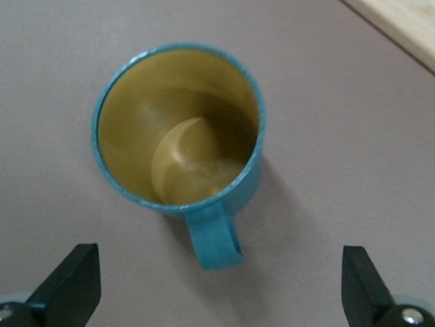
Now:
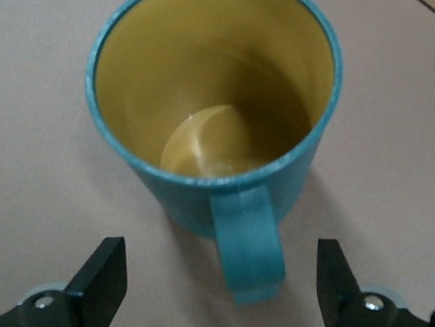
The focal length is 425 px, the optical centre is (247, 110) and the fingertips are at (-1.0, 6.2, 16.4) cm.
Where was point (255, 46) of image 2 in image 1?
[209, 82]
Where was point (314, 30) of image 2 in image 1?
[243, 78]
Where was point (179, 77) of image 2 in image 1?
[156, 109]
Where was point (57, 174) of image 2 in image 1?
[72, 185]
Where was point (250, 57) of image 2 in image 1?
[207, 88]
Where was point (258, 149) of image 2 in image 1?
[225, 150]
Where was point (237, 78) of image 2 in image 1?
[201, 100]
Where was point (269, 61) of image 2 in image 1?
[222, 91]
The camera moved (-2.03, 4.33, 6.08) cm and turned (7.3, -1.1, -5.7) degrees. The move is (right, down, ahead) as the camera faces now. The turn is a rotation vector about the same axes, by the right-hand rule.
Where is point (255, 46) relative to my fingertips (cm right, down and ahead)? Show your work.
Match in image 1: (209, 82)
Lens distortion: small
Corrected for the turn = (209, 82) rotated by (-7.3, 1.1, 5.7) degrees = (218, 133)
Parallax in y = 133 - 46 = 87 px
Pixels from centre = 133 - 110 = 23 px
Depth = (focal length * move down - pixels from centre * move ahead) / parallax = (425 * 4.33 - 23 * 6.08) / 87 = (1840.25 - 139.84) / 87 = 1700.41 / 87 = 19.5 cm
Right of the camera = (x - centre x) * depth / focal length = (255 - 247) * 19.5 / 425 = 0.4 cm
Down from the camera = (y - centre y) * depth / focal length = (46 - 110) * 19.5 / 425 = -2.9 cm
From the fingertips = (right, down, depth) - fingertips = (0.4, -2.9, 19.5) - (-1.0, 6.2, 16.4) = (1.4, -9.1, 3.1) cm
Between the fingers? no
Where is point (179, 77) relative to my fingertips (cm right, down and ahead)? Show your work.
Match in image 1: (156, 109)
Lens distortion: small
Corrected for the turn = (156, 109) rotated by (-7.3, 1.1, 5.7) degrees = (162, 155)
Parallax in y = 155 - 77 = 78 px
Pixels from centre = 155 - 110 = 45 px
Depth = (focal length * move down - pixels from centre * move ahead) / parallax = (425 * 4.33 - 45 * 6.08) / 78 = (1840.25 - 273.6) / 78 = 1566.65 / 78 = 20.1 cm
Right of the camera = (x - centre x) * depth / focal length = (179 - 247) * 20.1 / 425 = -3.2 cm
Down from the camera = (y - centre y) * depth / focal length = (77 - 110) * 20.1 / 425 = -1.6 cm
From the fingertips = (right, down, depth) - fingertips = (-3.2, -1.6, 20.1) - (-1.0, 6.2, 16.4) = (-2.2, -7.8, 3.7) cm
Between the fingers? no
